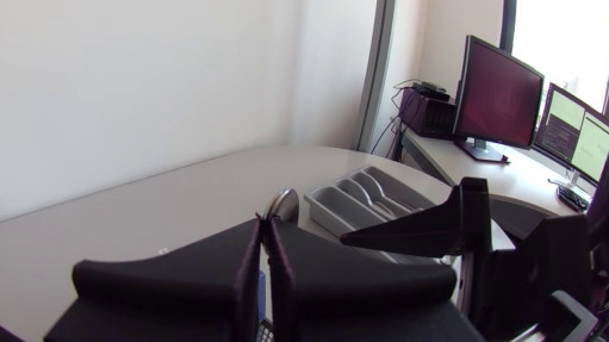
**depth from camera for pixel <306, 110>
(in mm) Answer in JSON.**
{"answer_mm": 1046}

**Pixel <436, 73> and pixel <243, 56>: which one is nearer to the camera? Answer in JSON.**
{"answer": "pixel <243, 56>"}

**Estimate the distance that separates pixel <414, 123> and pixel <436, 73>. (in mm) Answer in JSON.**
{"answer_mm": 917}

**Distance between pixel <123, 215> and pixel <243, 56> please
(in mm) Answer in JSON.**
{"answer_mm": 538}

